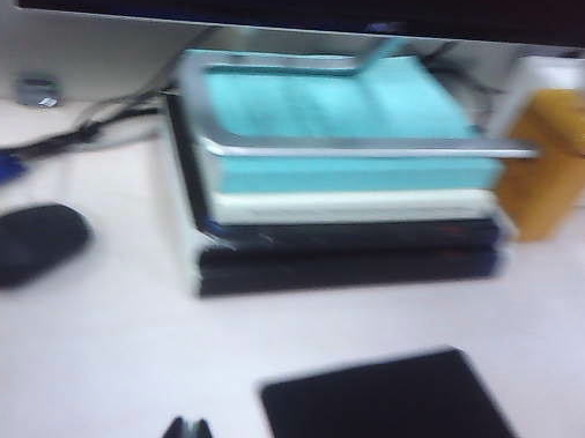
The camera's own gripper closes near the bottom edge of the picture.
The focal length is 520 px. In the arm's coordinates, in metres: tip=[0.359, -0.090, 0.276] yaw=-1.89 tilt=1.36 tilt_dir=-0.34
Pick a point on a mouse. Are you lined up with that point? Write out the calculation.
Mouse: at (24, 242)
Where the gripper would land if it went straight down: below the picture
Offset right in the picture ≈ -0.131 m
Offset up in the picture ≈ 0.235 m
Picture right, in the arm's axes = (cos(yaw), sin(yaw)) = (cos(-1.89), sin(-1.89)) = (-0.314, -0.949)
Picture up, in the arm's axes = (-sin(yaw), cos(yaw)) = (0.949, -0.314)
Move = offset right × picture right + offset up × picture up = -0.131 × (-0.314, -0.949) + 0.235 × (0.949, -0.314) = (0.264, 0.051) m
Target = tip + move = (0.359, -0.090) + (0.264, 0.051) = (0.623, -0.039) m
Distance to move = √(0.264² + 0.051²) = 0.269 m
Lined up (within 0.02 m)? 0.269 ≥ 0.02, so no
